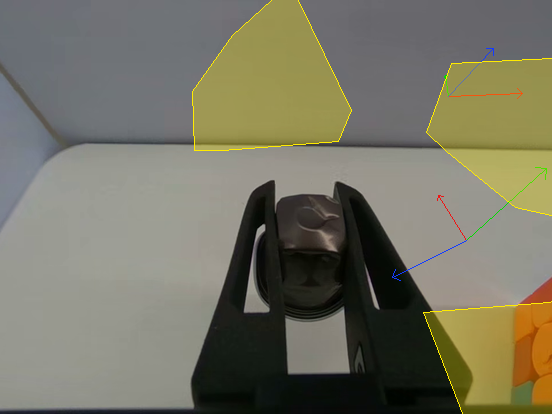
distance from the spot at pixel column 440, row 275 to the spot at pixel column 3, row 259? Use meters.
around 0.252 m
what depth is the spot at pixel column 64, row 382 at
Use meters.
around 0.178 m
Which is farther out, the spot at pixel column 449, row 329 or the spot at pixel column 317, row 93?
the spot at pixel column 317, row 93
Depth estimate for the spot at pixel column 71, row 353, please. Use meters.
around 0.186 m
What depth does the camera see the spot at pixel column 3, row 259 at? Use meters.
around 0.224 m
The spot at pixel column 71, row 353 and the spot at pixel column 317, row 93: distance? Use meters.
around 0.192 m
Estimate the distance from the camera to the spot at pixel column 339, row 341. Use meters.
around 0.174 m
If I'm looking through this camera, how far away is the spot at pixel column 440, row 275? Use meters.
around 0.189 m
